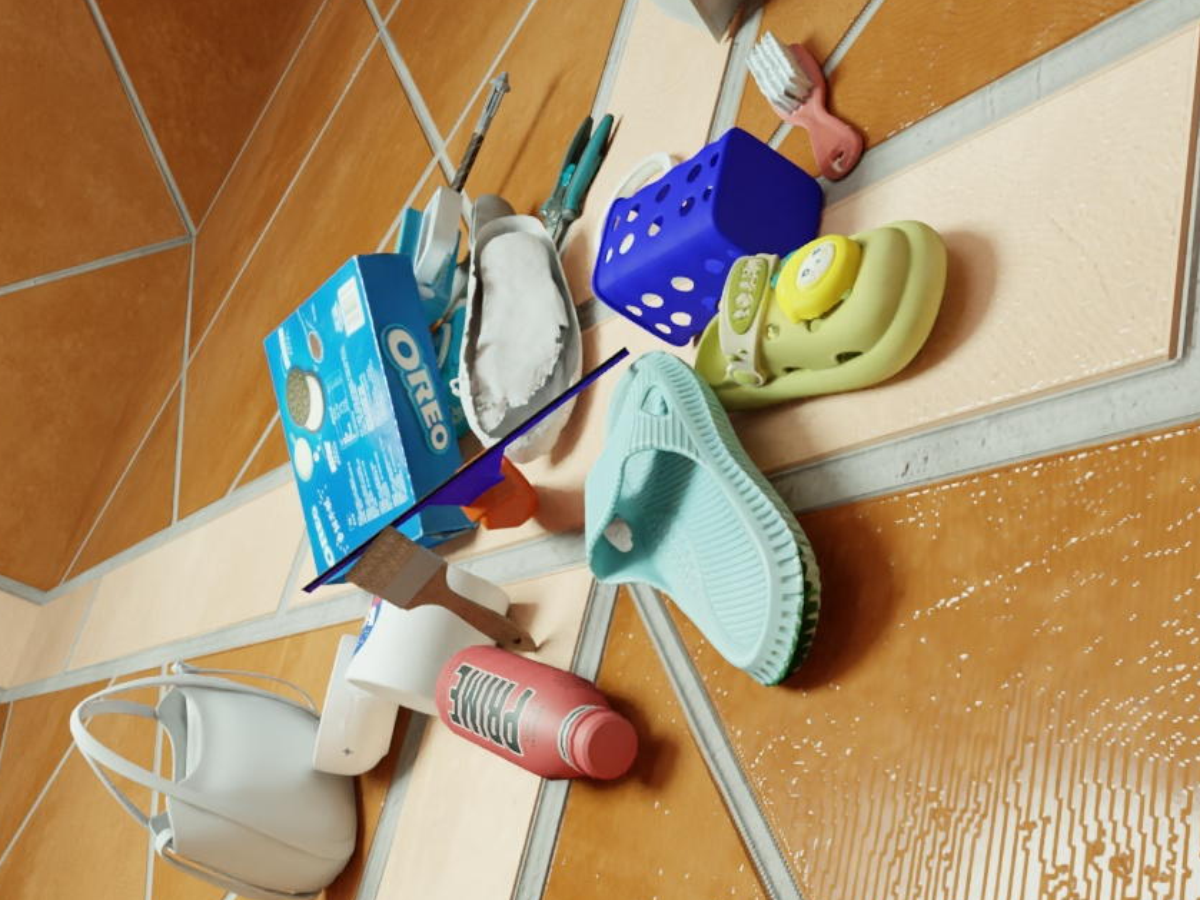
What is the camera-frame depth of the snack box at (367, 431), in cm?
111.2
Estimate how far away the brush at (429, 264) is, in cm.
113.4
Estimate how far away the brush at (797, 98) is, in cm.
84.7
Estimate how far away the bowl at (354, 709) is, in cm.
98.5
